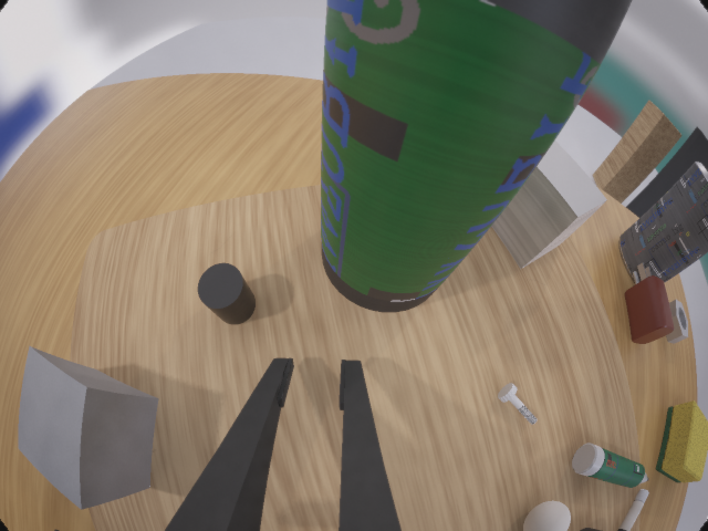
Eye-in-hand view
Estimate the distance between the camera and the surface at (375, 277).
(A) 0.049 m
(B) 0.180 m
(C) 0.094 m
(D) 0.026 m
(C) 0.094 m
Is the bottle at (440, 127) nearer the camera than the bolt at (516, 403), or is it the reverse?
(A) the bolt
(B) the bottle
(B) the bottle
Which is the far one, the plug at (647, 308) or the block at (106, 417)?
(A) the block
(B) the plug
(B) the plug
